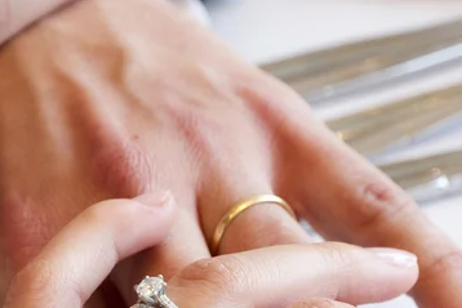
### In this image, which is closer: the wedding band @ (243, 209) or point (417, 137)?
the wedding band @ (243, 209)

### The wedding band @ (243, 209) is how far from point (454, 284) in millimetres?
50 mm

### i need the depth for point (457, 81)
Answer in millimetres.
382 mm

